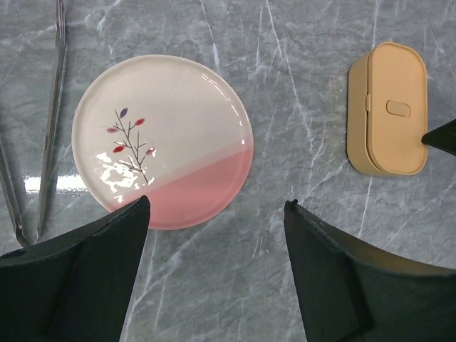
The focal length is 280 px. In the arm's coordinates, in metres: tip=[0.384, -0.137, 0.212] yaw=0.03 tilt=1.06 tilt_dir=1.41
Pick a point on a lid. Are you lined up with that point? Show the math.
Lid: pixel (396, 75)
Where the gripper would land if lowered vertically: (171, 209)
Error right in the image ≈ 0.303 m
Error up in the image ≈ 0.193 m
Image right, in the arm's axes = (cos(yaw), sin(yaw)) = (cos(0.03), sin(0.03)) = (1.000, 0.030)
Image up, in the arm's axes = (-sin(yaw), cos(yaw)) = (-0.030, 1.000)
Move = error right · image right + error up · image up = 0.303 · (1.000, 0.030) + 0.193 · (-0.030, 1.000) = (0.297, 0.202) m
Target = tip + move = (0.384, -0.137) + (0.297, 0.202) = (0.681, 0.065) m
Length of the move = √(0.297² + 0.202²) = 0.359 m
Lined up (within 0.02 m)? 0.359 ≥ 0.02, so no
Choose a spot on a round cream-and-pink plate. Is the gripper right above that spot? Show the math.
Round cream-and-pink plate: pixel (162, 128)
Where the gripper would land if lowered vertically: (171, 209)
Error right in the image ≈ -0.015 m
Error up in the image ≈ 0.094 m
Image right, in the arm's axes = (cos(yaw), sin(yaw)) = (cos(0.03), sin(0.03)) = (1.000, 0.030)
Image up, in the arm's axes = (-sin(yaw), cos(yaw)) = (-0.030, 1.000)
Move = error right · image right + error up · image up = -0.015 · (1.000, 0.030) + 0.094 · (-0.030, 1.000) = (-0.018, 0.094) m
Target = tip + move = (0.384, -0.137) + (-0.018, 0.094) = (0.366, -0.043) m
Length of the move = √((-0.018)² + 0.094²) = 0.096 m
Lined up (within 0.02 m)? 0.096 ≥ 0.02, so no
